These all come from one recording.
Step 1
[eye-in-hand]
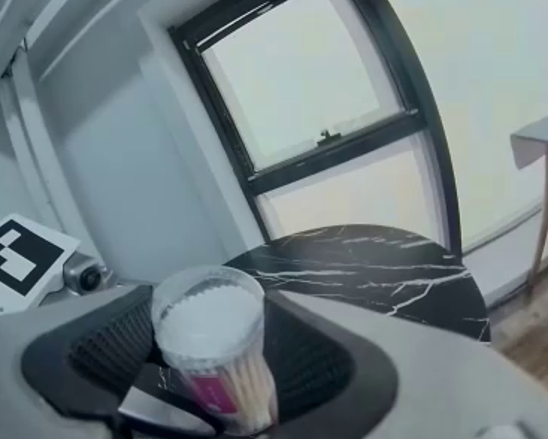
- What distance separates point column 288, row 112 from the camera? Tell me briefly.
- Close to 1.018 metres.
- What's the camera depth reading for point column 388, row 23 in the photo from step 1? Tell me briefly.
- Looks like 0.743 metres.
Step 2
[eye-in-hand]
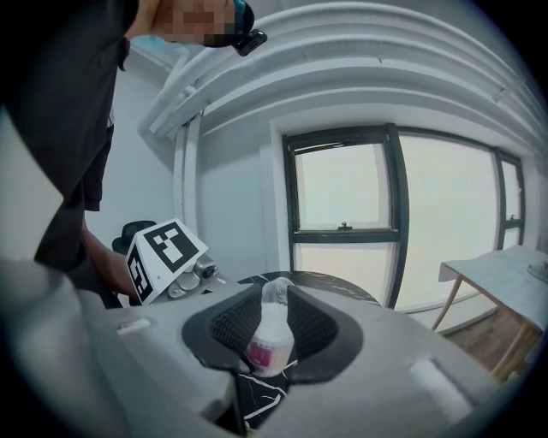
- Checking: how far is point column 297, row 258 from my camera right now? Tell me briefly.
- 1.146 metres.
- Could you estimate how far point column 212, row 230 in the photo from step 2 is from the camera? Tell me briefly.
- It's 1.068 metres away.
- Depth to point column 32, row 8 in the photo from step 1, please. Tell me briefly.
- 0.271 metres or so.
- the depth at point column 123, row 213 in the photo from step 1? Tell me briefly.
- The camera is 0.895 metres from point column 123, row 213 in the photo from step 1.
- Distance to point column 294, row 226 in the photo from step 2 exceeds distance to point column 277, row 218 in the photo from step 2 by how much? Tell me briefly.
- Depth difference is 0.249 metres.
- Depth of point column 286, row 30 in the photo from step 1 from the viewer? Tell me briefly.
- Its depth is about 0.848 metres.
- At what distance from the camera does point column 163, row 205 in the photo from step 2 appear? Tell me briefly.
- I'd say 1.063 metres.
